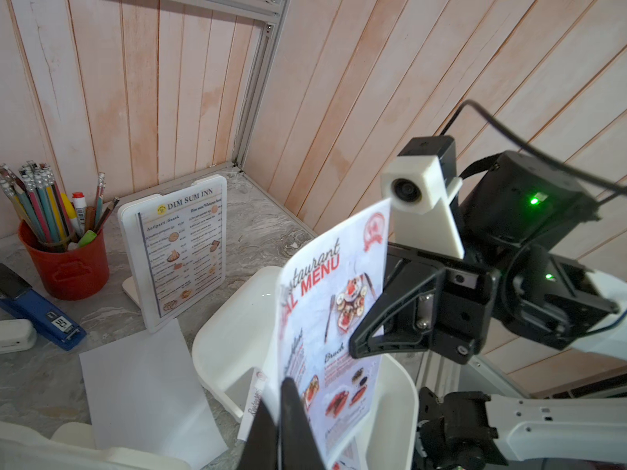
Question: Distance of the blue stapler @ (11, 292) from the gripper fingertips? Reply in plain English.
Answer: The blue stapler is located 0.445 metres from the end effector's fingertips.

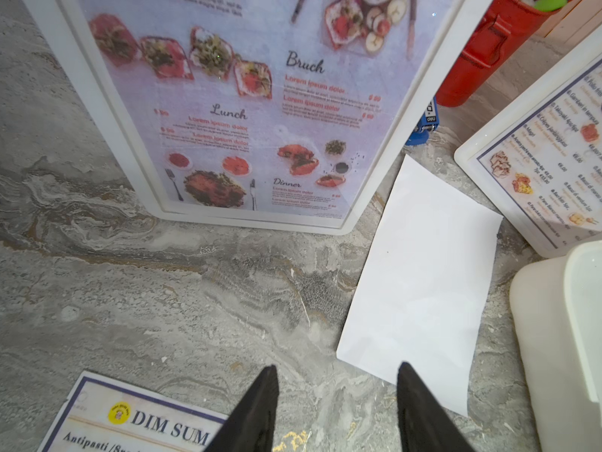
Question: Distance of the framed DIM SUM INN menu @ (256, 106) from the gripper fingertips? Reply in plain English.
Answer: The framed DIM SUM INN menu @ (256, 106) is located 0.121 metres from the end effector's fingertips.

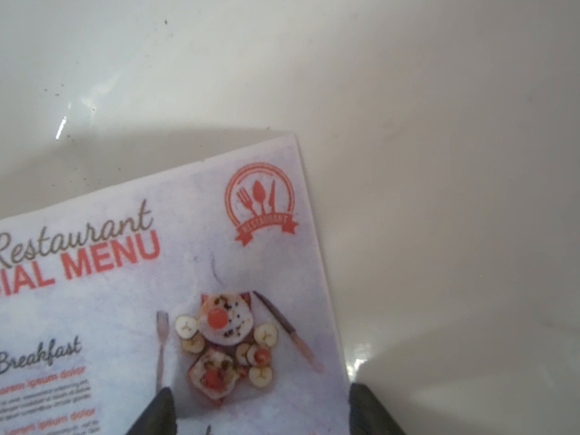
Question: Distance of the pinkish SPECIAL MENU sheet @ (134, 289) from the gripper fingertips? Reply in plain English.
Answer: The pinkish SPECIAL MENU sheet is located 0.053 metres from the end effector's fingertips.

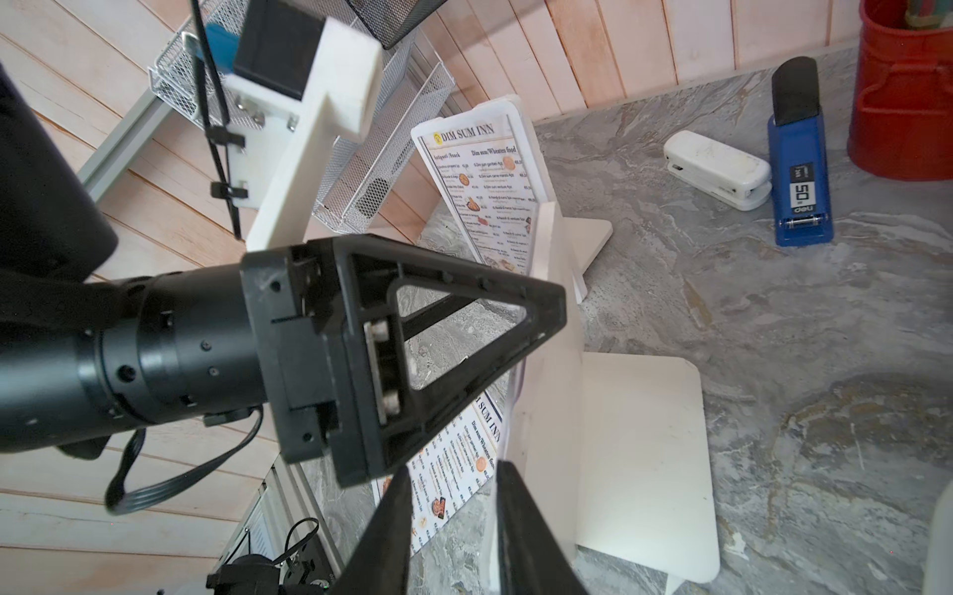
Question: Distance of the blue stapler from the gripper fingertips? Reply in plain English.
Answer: The blue stapler is located 0.378 metres from the end effector's fingertips.

